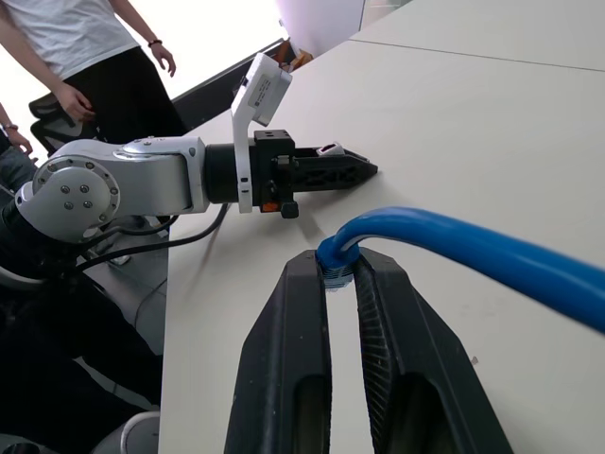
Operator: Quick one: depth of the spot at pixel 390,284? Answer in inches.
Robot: 3.0
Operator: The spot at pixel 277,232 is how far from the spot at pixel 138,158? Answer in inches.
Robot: 4.8
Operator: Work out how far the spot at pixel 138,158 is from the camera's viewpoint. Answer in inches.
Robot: 10.2
